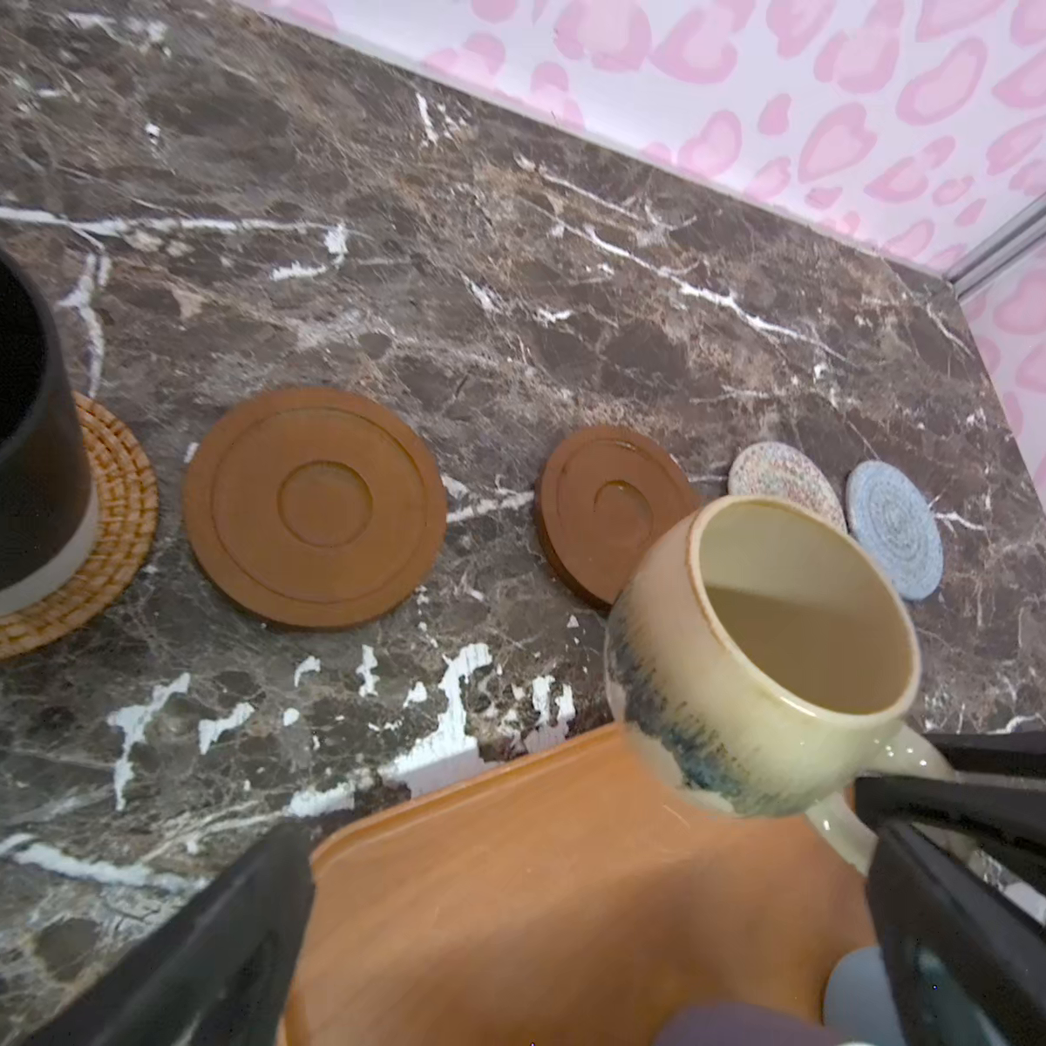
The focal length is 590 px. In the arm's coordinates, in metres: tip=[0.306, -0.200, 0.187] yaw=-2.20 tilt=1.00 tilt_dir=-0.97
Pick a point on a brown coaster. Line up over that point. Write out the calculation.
Brown coaster: at (312, 492)
Where the gripper would land: (377, 841)
Offset right in the picture ≈ -0.048 m
Offset up in the picture ≈ 0.133 m
Picture right, in the arm's axes = (cos(yaw), sin(yaw)) = (cos(-2.20), sin(-2.20)) = (-0.589, -0.808)
Picture up, in the arm's axes = (-sin(yaw), cos(yaw)) = (0.808, -0.589)
Move = offset right × picture right + offset up × picture up = -0.048 × (-0.589, -0.808) + 0.133 × (0.808, -0.589) = (0.136, -0.040) m
Goal = tip + move = (0.306, -0.200) + (0.136, -0.040) = (0.442, -0.240) m
Length of the move = √(0.136² + (-0.040)²) = 0.142 m
Lined up before the move (within 0.02 m)? 0.142 ≥ 0.02, so no
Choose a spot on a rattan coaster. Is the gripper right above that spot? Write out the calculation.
Rattan coaster: at (120, 466)
Where the gripper would land: (377, 841)
Offset right in the picture ≈ -0.119 m
Offset up in the picture ≈ 0.129 m
Picture right, in the arm's axes = (cos(yaw), sin(yaw)) = (cos(-2.20), sin(-2.20)) = (-0.589, -0.808)
Picture up, in the arm's axes = (-sin(yaw), cos(yaw)) = (0.808, -0.589)
Move = offset right × picture right + offset up × picture up = -0.119 × (-0.589, -0.808) + 0.129 × (0.808, -0.589) = (0.174, 0.020) m
Goal = tip + move = (0.306, -0.200) + (0.174, 0.020) = (0.480, -0.180) m
Length of the move = √(0.174² + 0.020²) = 0.175 m
Lined up (within 0.02 m)? 0.175 ≥ 0.02, so no
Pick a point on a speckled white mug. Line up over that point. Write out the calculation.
Speckled white mug: at (759, 629)
Where the gripper would land: (377, 841)
Offset right in the picture ≈ 0.132 m
Offset up in the picture ≈ 0.074 m
Picture right, in the arm's axes = (cos(yaw), sin(yaw)) = (cos(-2.20), sin(-2.20)) = (-0.589, -0.808)
Picture up, in the arm's axes = (-sin(yaw), cos(yaw)) = (0.808, -0.589)
Move = offset right × picture right + offset up × picture up = 0.132 × (-0.589, -0.808) + 0.074 × (0.808, -0.589) = (-0.018, -0.150) m
Goal = tip + move = (0.306, -0.200) + (-0.018, -0.150) = (0.288, -0.350) m
Length of the move = √((-0.018)² + (-0.150)²) = 0.151 m
Lined up before the move (within 0.02 m)? 0.151 ≥ 0.02, so no
